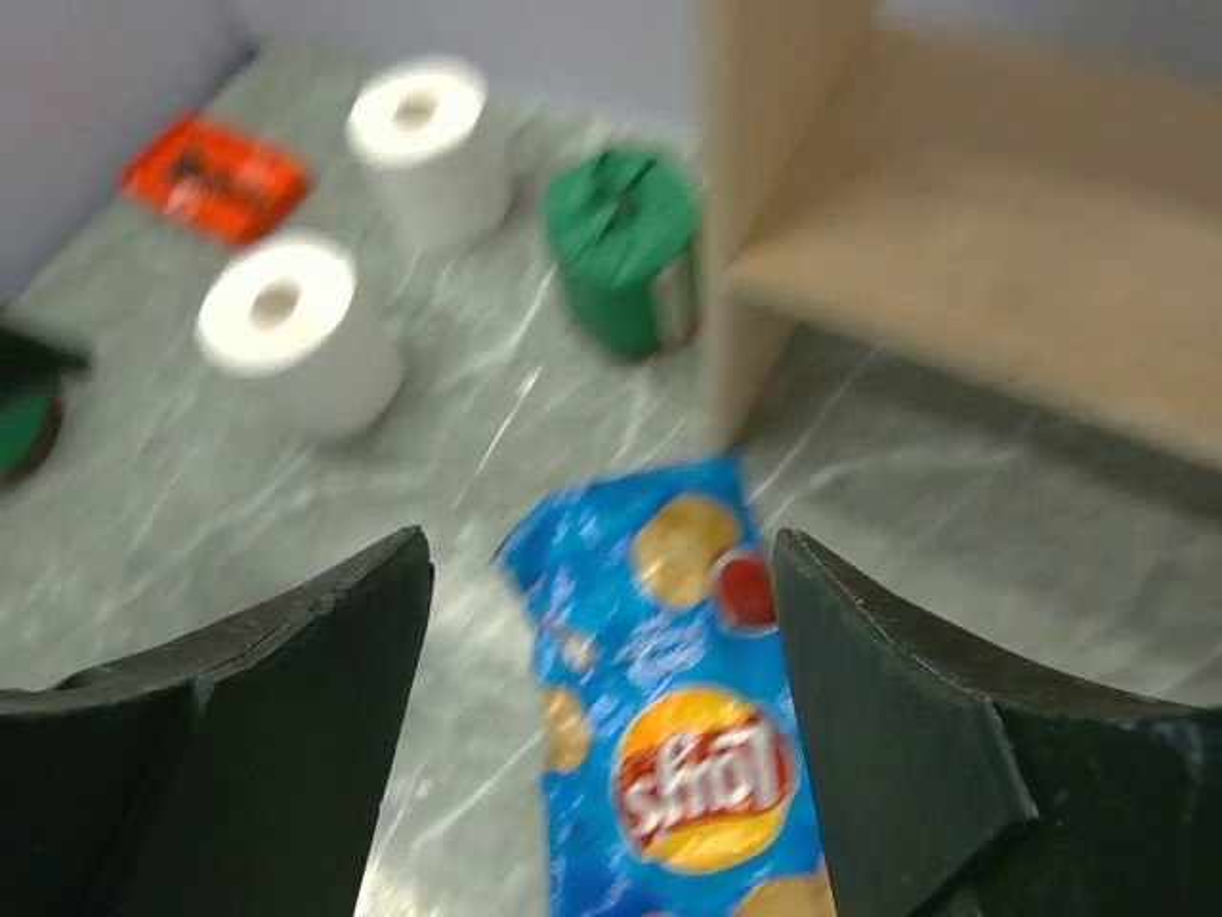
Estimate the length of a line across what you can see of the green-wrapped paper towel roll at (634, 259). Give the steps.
Real span ≈ 14.5 cm
Endpoints: (602, 153), (662, 349)
Span in the image = √((662 - 602)² + (349 - 153)²) = 205 px
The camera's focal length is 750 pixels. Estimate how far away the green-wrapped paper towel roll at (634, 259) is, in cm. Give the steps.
Depth = focal length · real span / span in the image = 750 · 14.5 / 205 = 53.0 cm
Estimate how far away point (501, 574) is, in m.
0.521
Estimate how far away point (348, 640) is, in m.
0.107
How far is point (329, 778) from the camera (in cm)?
10.1
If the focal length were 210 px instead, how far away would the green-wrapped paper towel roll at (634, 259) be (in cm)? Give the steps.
Depth = focal length · real span / span in the image = 210 · 14.5 / 205 = 14.9 cm
